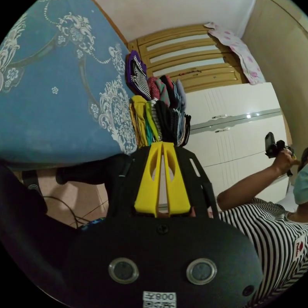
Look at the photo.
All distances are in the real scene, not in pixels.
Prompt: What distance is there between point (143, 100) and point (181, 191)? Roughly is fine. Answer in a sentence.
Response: A straight line from point (143, 100) to point (181, 191) would be 780 millimeters long.

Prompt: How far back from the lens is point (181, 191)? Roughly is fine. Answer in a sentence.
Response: Seen from the camera, point (181, 191) lies at a depth of 72 millimeters.

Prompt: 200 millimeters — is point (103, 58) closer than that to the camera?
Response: no

